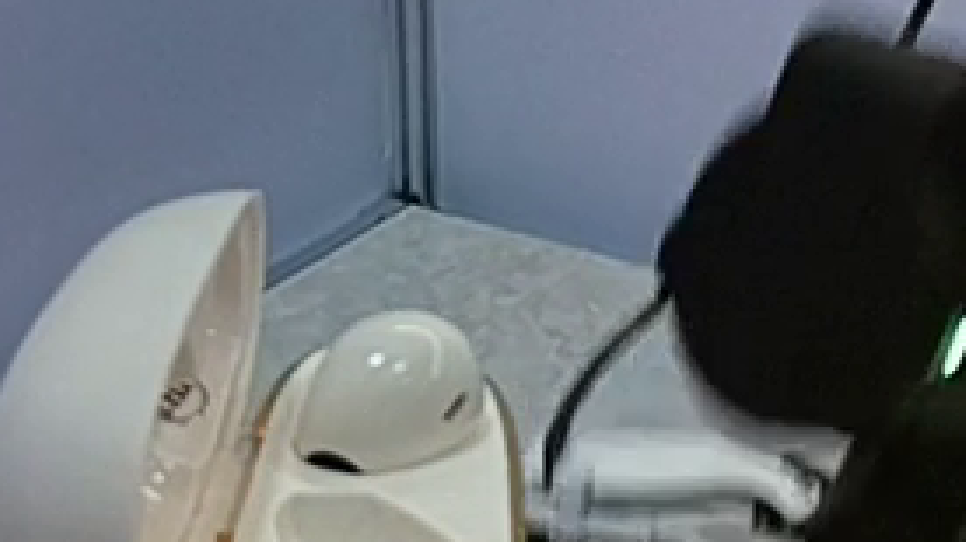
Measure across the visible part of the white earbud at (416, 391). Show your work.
True size ~ 1.5 cm
Endpoints: (309, 391), (484, 391)
Size in pixels = 484 - 309 = 175 px
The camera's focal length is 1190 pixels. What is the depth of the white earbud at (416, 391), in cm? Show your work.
Distance = focal length * true size / size in pixels = 1190 * 1.5 / 175 = 10.2 cm
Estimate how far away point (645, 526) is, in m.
0.247
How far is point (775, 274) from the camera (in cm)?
18.0
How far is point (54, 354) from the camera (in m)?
0.089
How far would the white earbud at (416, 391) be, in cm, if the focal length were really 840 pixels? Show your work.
Distance = focal length * true size / size in pixels = 840 * 1.5 / 175 = 7.2 cm
